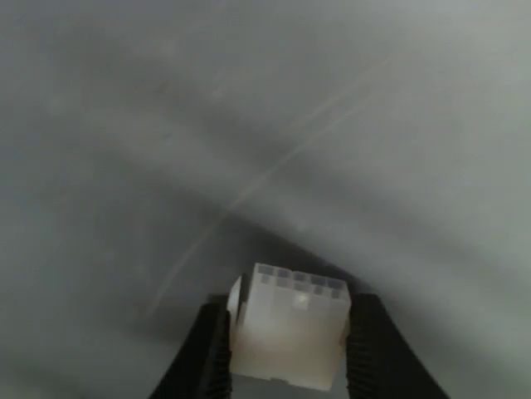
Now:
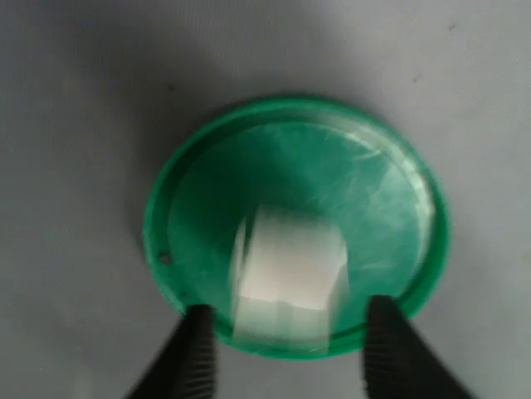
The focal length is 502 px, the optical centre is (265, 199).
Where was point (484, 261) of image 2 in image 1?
out of view
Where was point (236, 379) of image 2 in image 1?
out of view
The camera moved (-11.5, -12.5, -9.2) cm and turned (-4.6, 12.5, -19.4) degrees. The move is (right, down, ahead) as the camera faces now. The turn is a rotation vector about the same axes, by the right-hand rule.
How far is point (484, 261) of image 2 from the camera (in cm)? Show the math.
Same point in image 1: out of view, so can't triangulate
Depth by eye: about 15.4 cm
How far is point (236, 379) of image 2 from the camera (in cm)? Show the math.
Same point in image 1: out of view, so can't triangulate
Depth by eye: about 18.0 cm
